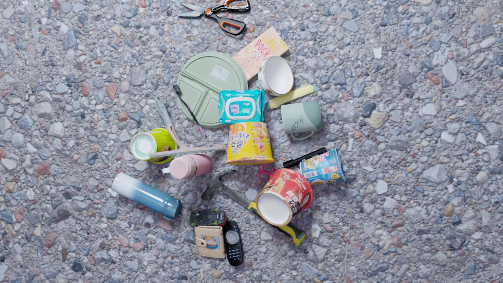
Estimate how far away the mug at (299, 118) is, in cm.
102.3
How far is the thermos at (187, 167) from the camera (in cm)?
101.2
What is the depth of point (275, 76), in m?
0.998
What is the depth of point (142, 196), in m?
1.068
